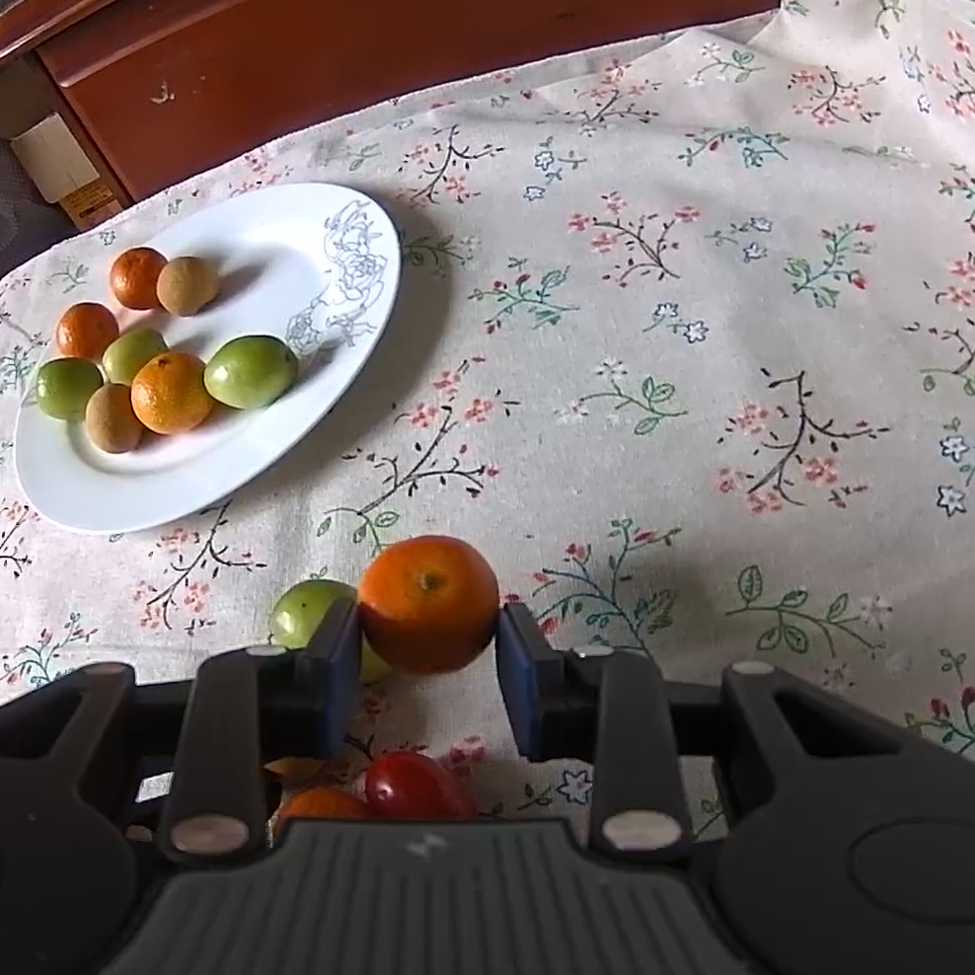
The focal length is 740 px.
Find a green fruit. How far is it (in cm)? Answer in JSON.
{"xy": [250, 372], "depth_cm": 26.8}
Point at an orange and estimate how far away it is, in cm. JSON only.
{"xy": [431, 594], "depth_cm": 14.0}
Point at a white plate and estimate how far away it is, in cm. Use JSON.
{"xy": [305, 256], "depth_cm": 33.8}
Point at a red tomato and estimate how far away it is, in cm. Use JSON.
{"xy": [404, 786], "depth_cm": 16.7}
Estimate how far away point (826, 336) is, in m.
0.222
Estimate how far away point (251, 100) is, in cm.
38.5
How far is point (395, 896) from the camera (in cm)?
5.0
